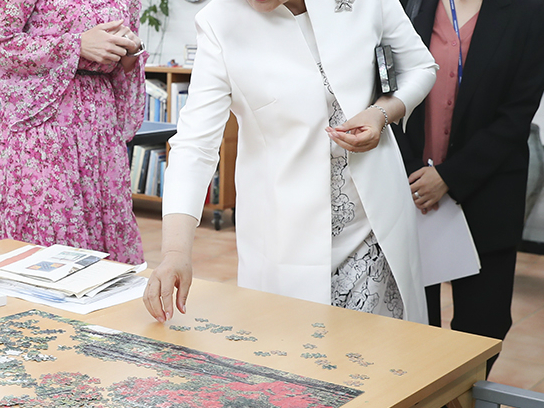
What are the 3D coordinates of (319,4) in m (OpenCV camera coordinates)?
(0.10, -0.43, 2.02)

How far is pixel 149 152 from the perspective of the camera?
22.4 feet

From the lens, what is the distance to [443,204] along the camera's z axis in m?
2.48

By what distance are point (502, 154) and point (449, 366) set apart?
97cm

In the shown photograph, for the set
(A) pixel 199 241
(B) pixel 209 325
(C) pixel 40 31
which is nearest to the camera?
(B) pixel 209 325

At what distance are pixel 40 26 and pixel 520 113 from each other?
1449 millimetres

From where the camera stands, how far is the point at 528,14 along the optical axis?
98.4 inches

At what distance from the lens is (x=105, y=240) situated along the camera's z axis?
3.08 m

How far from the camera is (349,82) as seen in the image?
202 cm

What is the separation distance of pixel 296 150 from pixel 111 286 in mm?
485

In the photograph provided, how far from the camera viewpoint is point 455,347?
172 cm

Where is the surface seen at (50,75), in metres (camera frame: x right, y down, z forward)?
(-0.68, -0.39, 2.87)

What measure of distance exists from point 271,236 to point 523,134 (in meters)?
0.79

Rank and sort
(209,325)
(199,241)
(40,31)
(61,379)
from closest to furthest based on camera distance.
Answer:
(61,379) < (209,325) < (40,31) < (199,241)

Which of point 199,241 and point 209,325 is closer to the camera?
point 209,325

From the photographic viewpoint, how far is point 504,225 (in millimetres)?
2518

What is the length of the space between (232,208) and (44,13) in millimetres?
4015

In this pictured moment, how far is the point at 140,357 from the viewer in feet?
5.21

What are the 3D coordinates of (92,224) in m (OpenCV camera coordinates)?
(-0.58, 0.07, 3.03)

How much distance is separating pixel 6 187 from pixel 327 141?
53.1 inches

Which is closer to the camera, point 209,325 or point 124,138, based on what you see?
point 209,325

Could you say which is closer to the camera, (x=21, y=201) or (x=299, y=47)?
(x=299, y=47)

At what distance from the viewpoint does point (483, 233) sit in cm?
251
